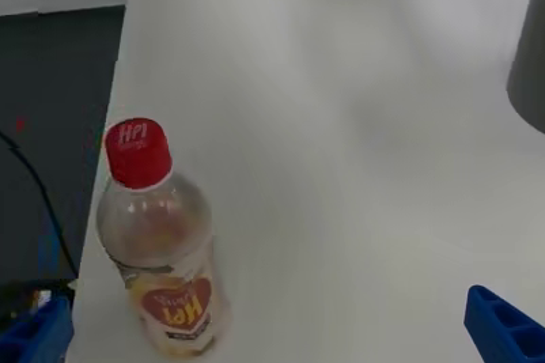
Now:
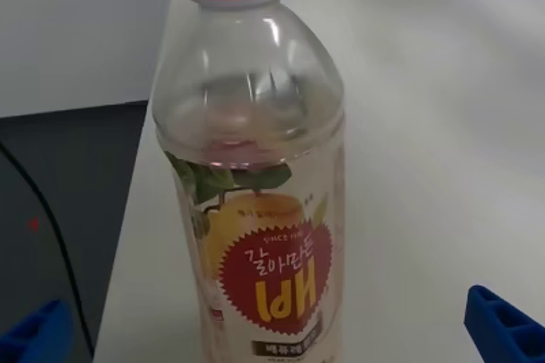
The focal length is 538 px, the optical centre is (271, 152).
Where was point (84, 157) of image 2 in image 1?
[63, 65]
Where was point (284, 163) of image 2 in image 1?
[169, 266]
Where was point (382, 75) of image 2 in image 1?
[305, 76]
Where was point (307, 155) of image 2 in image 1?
[184, 257]
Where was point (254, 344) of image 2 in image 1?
[167, 333]
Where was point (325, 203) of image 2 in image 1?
[201, 269]
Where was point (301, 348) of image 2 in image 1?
[194, 335]
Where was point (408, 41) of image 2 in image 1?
[335, 37]
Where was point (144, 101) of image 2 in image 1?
[120, 7]
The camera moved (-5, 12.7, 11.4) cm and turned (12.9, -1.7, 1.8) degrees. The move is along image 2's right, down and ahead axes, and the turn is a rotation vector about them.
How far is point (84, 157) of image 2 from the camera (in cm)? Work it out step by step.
In image 1: (63, 65)
Lens distortion: small
With the camera's turn undone = (63, 65) rotated by (-12.9, 1.7, -1.8) degrees = (82, 193)
Shift in y = 193 - 157 = 36 px
Pixels from centre = 193 - 152 = 41 px
Depth = (focal length · move down - pixels from centre · move ahead) / shift = (538 · 12.7 - 41 · 11.4) / 36 = (6832.6 - 467.4) / 36 = 6365.2 / 36 = 176.8 cm
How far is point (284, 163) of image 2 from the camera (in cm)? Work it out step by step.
In image 1: (169, 266)
Lens distortion: small
With the camera's turn undone = (169, 266) rotated by (-12.9, 1.7, -1.8) degrees = (184, 404)
Shift in y = 404 - 163 = 241 px
Pixels from centre = 404 - 152 = 252 px
Depth = (focal length · move down - pixels from centre · move ahead) / shift = (538 · 12.7 - 252 · 11.4) / 241 = (6832.6 - 2872.8) / 241 = 3959.8 / 241 = 16.4 cm
